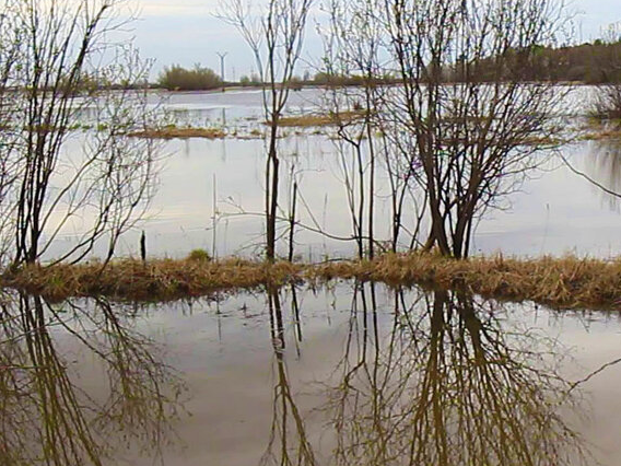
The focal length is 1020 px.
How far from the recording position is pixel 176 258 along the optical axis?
1269 cm

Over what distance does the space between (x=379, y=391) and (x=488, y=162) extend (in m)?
4.74

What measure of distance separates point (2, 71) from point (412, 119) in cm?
446

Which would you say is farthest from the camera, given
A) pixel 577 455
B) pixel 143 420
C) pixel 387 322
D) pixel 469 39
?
pixel 469 39

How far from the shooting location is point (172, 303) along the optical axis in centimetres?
1081

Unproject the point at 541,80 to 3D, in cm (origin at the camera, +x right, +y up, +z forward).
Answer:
(267, 177, 1152)

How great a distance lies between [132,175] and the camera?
12.3m

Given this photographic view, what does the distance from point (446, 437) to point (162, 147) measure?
25.4 m

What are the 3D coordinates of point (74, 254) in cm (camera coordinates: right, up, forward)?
(-302, -27, 1369)

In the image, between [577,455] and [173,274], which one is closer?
[577,455]

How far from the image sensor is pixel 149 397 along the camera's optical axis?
7.78 metres

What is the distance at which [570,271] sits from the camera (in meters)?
10.1

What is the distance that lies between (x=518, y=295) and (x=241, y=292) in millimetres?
3003

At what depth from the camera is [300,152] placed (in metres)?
27.8

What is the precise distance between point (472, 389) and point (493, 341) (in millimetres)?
1338

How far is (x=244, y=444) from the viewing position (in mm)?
6572

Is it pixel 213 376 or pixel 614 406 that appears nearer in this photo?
pixel 614 406

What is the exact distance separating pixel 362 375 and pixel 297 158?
57.5 feet

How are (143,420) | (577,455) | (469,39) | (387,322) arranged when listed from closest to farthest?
(577,455)
(143,420)
(387,322)
(469,39)

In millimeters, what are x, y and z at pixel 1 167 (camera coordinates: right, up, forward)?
(-3184, 680, 11100)

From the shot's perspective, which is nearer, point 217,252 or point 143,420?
point 143,420

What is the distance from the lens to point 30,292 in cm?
1141

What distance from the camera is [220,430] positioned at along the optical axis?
22.6ft
